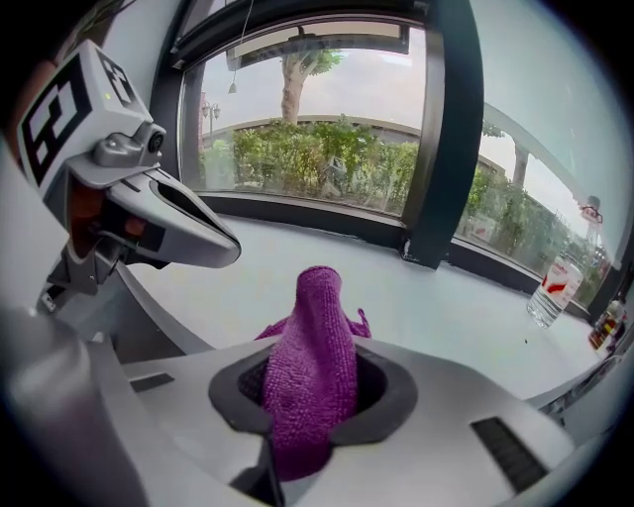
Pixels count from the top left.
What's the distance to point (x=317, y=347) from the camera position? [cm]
About 6.9 cm.
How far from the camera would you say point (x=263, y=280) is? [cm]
About 19.1 cm.
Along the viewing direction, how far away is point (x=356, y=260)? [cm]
About 24.9 cm.
